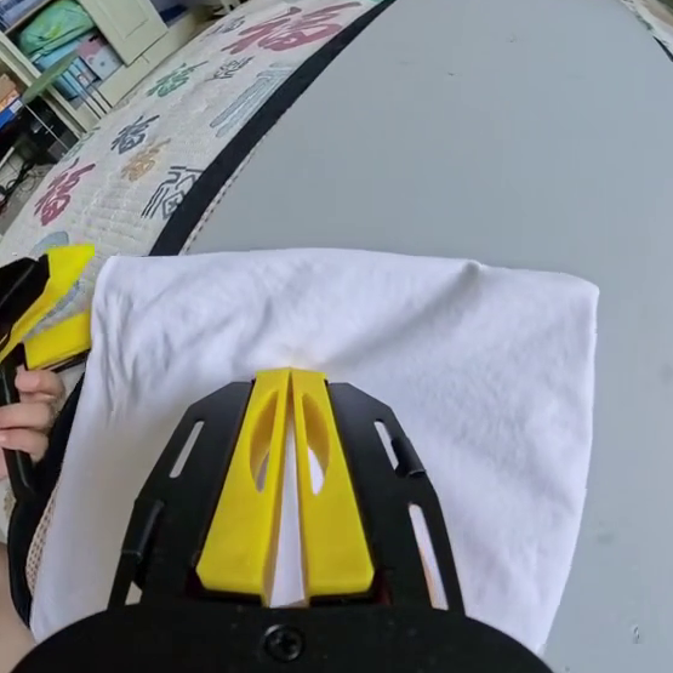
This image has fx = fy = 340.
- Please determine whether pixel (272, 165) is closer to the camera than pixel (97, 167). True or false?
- true
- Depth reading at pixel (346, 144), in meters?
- I'd say 0.34 m.
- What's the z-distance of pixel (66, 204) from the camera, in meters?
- Roughly 0.48 m.
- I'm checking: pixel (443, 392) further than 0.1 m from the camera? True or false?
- true
